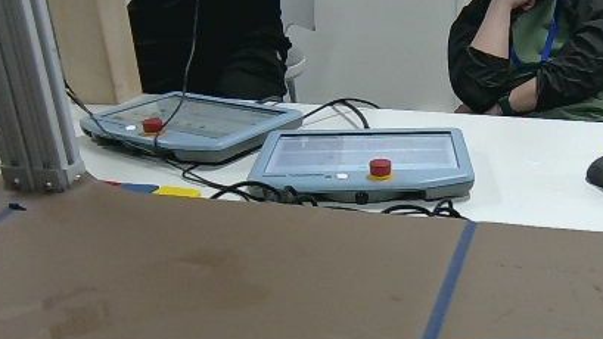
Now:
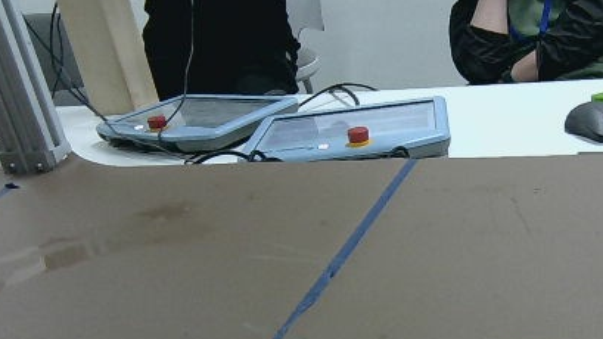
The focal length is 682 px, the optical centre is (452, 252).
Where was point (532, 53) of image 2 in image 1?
[532, 81]
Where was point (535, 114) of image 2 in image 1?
[553, 157]
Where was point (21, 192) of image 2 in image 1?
[28, 216]
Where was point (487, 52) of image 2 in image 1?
[485, 75]
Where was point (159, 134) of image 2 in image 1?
[155, 139]
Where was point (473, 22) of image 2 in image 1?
[474, 44]
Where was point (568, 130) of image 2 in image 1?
[590, 180]
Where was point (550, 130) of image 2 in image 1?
[572, 179]
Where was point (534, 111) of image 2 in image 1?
[551, 154]
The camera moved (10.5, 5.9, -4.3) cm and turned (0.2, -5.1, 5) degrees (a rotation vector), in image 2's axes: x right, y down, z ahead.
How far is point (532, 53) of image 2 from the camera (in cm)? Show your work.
In image 1: (532, 81)
Lens distortion: small
With the camera's turn undone = (532, 81) rotated by (-0.2, 5.1, -5) degrees = (579, 72)
Disparity in x = 579 − 532 = 47 px
Pixels from centre = 579 − 452 = 127 px
Depth = (focal length × move right − pixels from centre × move ahead) ÷ disparity = (682 × 10.5 − 127 × (-4.3)) ÷ 47 = (7161 − (-546.1)) ÷ 47 = 7707.1 ÷ 47 = 164.0 cm
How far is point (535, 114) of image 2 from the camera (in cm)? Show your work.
In image 1: (553, 157)
Lens distortion: small
With the camera's turn undone = (553, 157) rotated by (-0.2, 5.1, -5) degrees = (607, 147)
Disparity in x = 607 − 535 = 72 px
Pixels from centre = 607 − 452 = 155 px
Depth = (focal length × move right − pixels from centre × move ahead) ÷ disparity = (682 × 10.5 − 155 × (-4.3)) ÷ 72 = (7161 − (-666.5)) ÷ 72 = 7827.5 ÷ 72 = 108.7 cm
